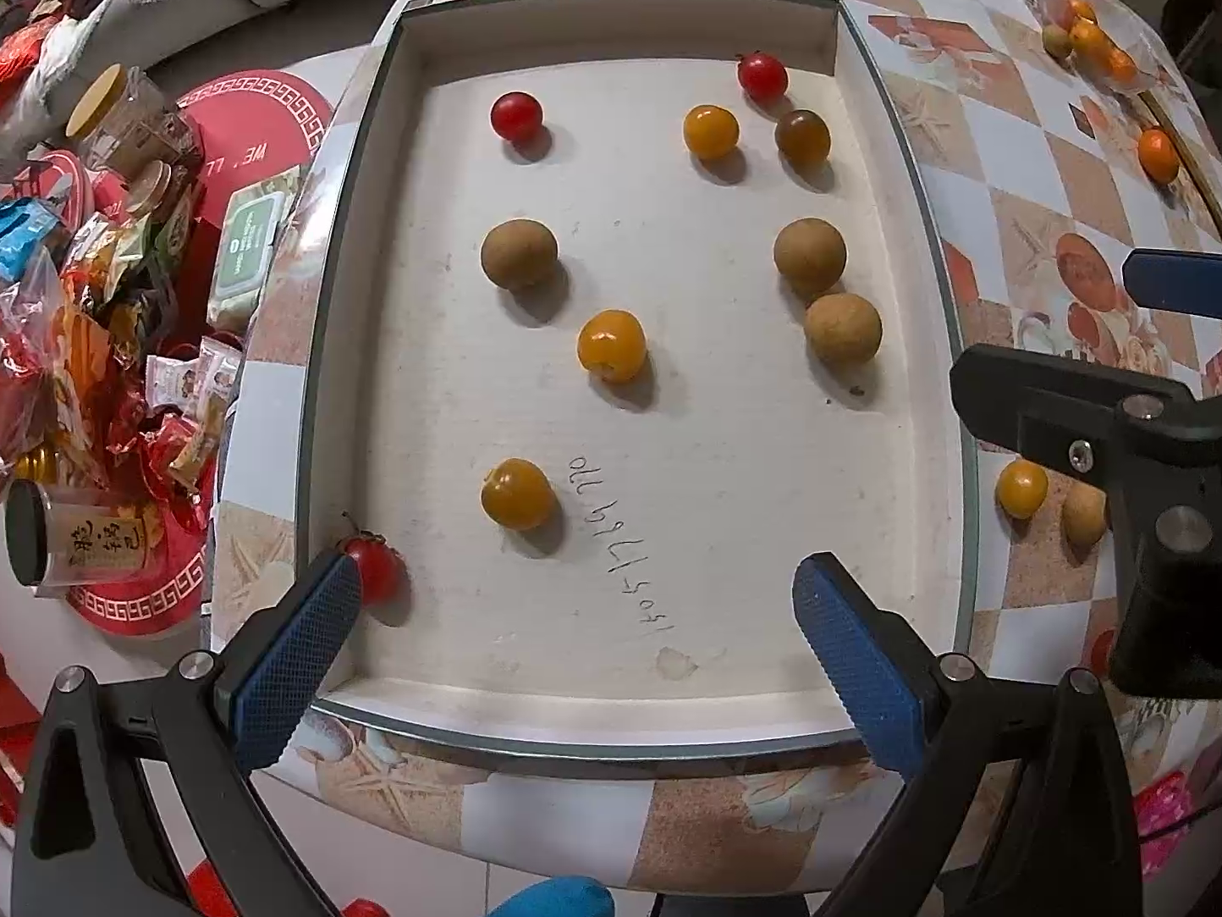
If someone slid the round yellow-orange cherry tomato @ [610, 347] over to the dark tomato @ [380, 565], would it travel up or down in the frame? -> down
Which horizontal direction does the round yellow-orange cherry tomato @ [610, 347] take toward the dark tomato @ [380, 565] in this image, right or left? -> left
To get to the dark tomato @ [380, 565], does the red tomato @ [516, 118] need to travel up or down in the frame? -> down
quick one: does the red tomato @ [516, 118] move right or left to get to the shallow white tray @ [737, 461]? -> right
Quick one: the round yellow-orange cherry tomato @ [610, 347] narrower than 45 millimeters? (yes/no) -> yes
